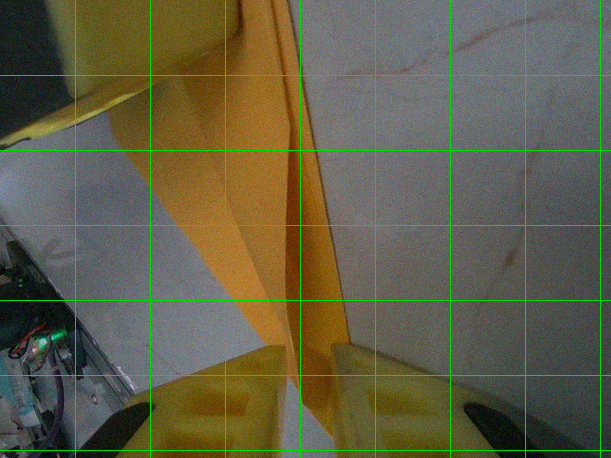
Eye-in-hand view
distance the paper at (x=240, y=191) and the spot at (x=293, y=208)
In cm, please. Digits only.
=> 2.1
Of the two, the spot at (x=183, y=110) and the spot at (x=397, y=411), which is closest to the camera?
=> spot at (x=397, y=411)
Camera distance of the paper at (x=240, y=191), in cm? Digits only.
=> 10.4
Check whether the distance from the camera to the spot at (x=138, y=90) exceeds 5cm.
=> yes
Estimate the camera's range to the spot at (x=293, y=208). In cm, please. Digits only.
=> 9.1
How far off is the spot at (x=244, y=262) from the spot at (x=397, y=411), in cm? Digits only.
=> 6.1
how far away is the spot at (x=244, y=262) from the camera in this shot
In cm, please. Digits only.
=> 11.4
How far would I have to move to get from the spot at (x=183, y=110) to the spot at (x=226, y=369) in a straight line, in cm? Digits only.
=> 7.7
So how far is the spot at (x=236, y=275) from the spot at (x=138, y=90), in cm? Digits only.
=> 6.0
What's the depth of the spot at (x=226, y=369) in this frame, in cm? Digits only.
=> 7.7
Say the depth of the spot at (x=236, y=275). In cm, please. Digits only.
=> 11.9
